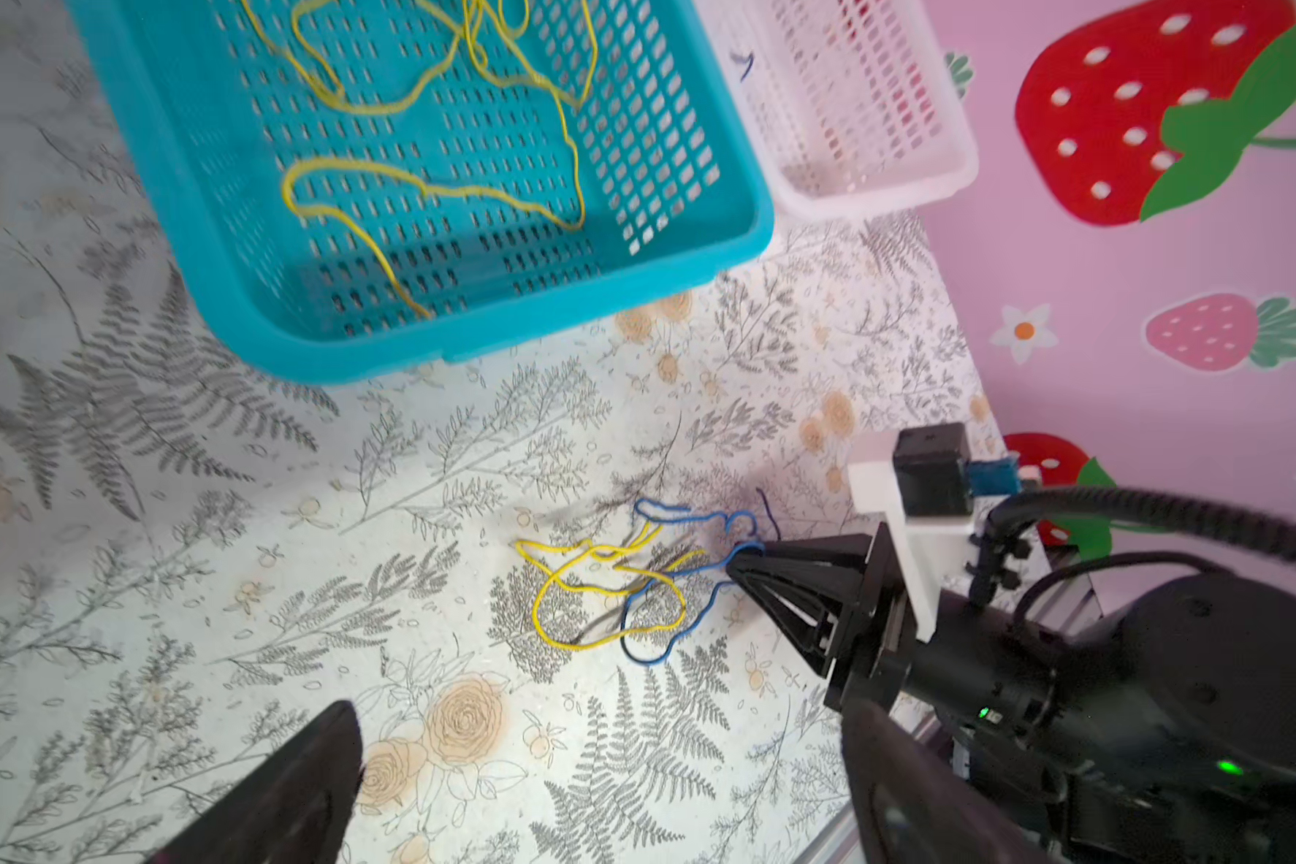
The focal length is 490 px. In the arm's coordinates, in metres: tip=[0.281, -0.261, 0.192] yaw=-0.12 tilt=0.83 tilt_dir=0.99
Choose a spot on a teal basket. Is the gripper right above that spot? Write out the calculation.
Teal basket: at (218, 113)
Spot straight below the gripper: (445, 642)
Gap right in the image ≈ -0.128 m
Gap up in the image ≈ 0.240 m
Image right, in the arm's axes = (cos(yaw), sin(yaw)) = (cos(-0.12), sin(-0.12)) = (0.993, -0.120)
Image up, in the arm's axes = (-sin(yaw), cos(yaw)) = (0.120, 0.993)
Move = gap right × image right + gap up × image up = -0.128 × (0.993, -0.120) + 0.240 × (0.120, 0.993) = (-0.098, 0.254) m
New position = tip + move = (0.281, -0.261) + (-0.098, 0.254) = (0.183, -0.007) m
Length of the move = √((-0.098)² + 0.254²) = 0.272 m
Lined up (within 0.02 m)? 0.272 ≥ 0.02, so no
